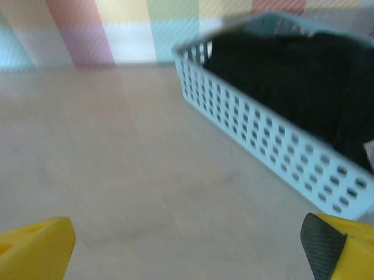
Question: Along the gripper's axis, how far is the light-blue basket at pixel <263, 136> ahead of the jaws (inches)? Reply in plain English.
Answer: The light-blue basket at pixel <263, 136>: 6.2in.

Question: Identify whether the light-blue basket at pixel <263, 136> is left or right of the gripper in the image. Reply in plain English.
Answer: Right for the light-blue basket at pixel <263, 136>.

